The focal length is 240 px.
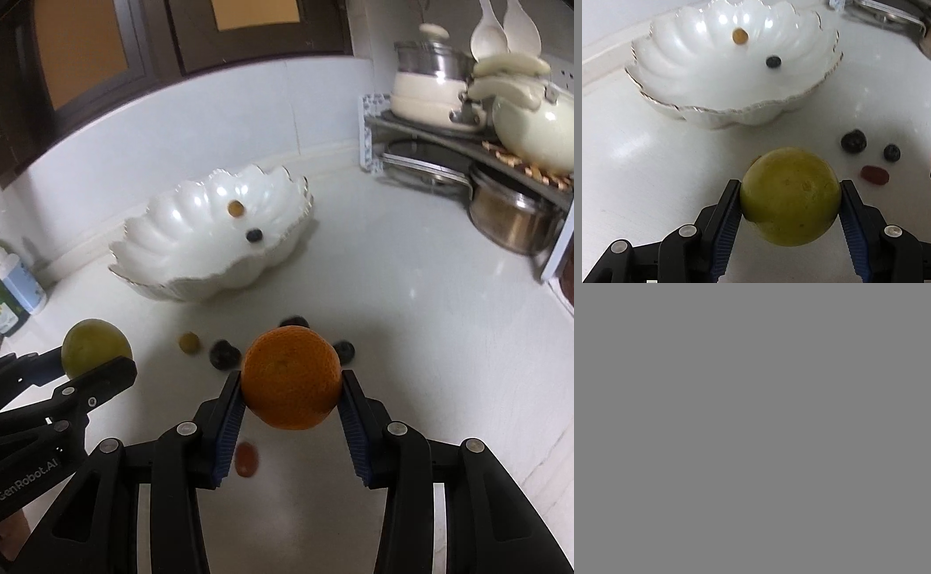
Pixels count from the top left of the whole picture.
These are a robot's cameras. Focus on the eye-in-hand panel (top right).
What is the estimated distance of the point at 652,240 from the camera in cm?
20.8

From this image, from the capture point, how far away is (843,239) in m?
0.204

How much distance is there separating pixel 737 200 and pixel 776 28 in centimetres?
34.3

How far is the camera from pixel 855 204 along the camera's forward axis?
0.087 metres

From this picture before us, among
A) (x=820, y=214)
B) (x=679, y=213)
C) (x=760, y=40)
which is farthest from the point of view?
(x=760, y=40)

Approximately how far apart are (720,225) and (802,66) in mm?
289

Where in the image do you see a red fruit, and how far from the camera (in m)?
(875, 174), 0.231 m

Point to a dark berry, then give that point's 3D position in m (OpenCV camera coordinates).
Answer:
[773,62], at (0.023, -0.114, 0.336)

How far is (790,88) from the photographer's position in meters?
0.310

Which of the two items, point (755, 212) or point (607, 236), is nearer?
point (755, 212)

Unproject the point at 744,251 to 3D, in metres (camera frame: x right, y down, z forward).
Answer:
(-0.013, 0.100, 0.203)

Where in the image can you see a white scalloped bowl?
(674, 53)

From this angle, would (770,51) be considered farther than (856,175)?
Yes

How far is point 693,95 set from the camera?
315 millimetres

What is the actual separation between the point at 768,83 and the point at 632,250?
287 millimetres

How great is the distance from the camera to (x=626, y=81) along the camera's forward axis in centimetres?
35.2

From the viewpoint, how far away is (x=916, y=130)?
28.1 cm

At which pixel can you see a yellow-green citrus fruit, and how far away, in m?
[789,196], 0.092 m

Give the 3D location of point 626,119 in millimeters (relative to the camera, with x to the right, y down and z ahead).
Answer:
(-182, -27, 301)

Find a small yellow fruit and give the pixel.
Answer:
(739, 37)

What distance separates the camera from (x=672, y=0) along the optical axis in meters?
0.358

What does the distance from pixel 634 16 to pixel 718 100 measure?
0.231 m
